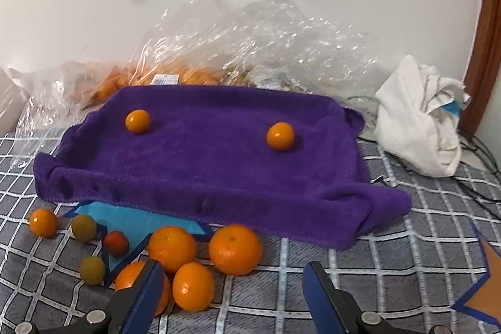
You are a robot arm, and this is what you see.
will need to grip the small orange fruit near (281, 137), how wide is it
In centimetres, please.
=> 3.4 centimetres
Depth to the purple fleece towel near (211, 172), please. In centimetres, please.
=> 28.3 centimetres
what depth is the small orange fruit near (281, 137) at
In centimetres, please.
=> 28.8 centimetres
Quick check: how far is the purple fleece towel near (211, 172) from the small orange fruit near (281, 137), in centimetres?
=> 8.8 centimetres
